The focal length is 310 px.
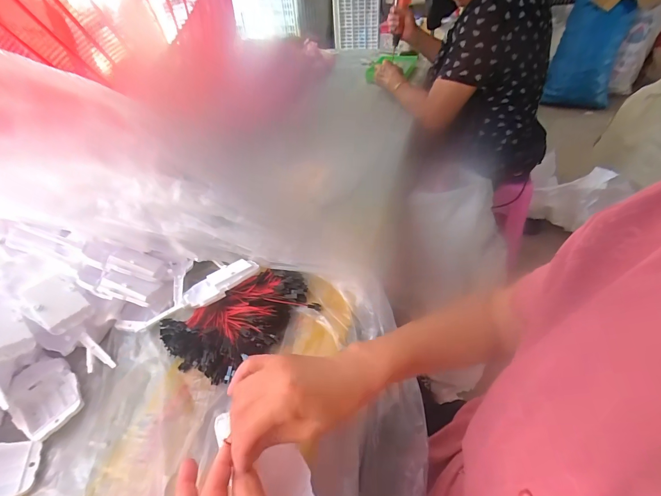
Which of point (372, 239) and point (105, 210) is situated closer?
point (105, 210)

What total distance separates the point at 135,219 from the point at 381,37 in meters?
1.635

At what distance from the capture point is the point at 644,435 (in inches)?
5.37

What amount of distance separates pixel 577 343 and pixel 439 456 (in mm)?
283

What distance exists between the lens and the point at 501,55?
2.428 feet

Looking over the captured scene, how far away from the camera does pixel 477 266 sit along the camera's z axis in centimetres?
85.7

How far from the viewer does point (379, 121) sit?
104.6 cm

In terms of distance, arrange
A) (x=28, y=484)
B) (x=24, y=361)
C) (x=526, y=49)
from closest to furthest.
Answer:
(x=28, y=484) → (x=24, y=361) → (x=526, y=49)

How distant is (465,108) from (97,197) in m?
0.849

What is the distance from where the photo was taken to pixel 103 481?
1.006 feet

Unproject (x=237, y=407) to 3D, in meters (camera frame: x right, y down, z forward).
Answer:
(-0.074, 0.127, 0.248)

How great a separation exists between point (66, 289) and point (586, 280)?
53.1cm

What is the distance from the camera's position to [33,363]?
0.389m

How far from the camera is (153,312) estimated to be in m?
0.426

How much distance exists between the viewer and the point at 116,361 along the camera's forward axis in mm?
392

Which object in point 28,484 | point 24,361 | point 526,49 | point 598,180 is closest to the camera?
point 28,484

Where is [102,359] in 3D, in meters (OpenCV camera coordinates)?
(-0.281, 0.137, 0.386)

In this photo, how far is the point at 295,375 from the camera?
9.74 inches

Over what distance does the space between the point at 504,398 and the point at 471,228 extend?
620 mm

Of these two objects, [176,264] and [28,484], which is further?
[176,264]

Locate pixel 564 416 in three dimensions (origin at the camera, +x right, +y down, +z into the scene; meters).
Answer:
(0.137, 0.098, 0.183)

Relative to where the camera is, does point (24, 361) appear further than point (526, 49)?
No

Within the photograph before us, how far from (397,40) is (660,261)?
1.202 m
